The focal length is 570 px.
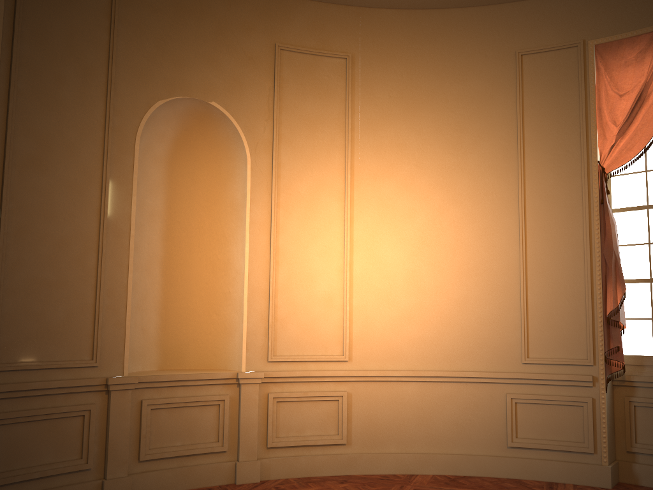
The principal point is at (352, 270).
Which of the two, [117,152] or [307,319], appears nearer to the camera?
[117,152]

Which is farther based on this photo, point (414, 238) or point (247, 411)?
point (414, 238)

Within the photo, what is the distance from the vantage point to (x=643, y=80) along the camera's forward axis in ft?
15.4

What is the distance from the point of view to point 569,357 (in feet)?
15.6

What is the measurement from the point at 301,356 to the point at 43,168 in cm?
242

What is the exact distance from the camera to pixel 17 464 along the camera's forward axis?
144 inches

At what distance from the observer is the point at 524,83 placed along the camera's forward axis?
16.8ft

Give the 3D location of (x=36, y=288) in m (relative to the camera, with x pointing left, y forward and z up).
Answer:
(2.12, 3.79, -0.12)

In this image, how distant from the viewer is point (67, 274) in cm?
396

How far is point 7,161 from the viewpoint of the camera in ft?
12.0

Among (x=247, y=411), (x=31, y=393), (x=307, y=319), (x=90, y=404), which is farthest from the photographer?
(x=307, y=319)

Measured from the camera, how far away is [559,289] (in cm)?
485

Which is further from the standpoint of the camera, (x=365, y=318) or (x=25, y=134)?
(x=365, y=318)

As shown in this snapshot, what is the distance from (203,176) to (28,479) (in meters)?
2.73

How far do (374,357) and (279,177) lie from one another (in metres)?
1.80

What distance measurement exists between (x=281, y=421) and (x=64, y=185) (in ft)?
8.17

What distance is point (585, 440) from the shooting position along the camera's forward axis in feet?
15.2

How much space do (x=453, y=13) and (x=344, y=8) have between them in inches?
40.7

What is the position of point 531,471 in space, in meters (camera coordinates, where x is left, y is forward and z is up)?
(-1.50, 4.75, -1.68)

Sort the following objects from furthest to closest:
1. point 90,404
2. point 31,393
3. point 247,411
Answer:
point 247,411
point 90,404
point 31,393

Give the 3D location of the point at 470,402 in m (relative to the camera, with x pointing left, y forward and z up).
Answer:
(-1.04, 4.95, -1.15)

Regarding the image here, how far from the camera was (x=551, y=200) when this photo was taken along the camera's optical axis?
494 cm

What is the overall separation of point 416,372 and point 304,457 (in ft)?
3.93
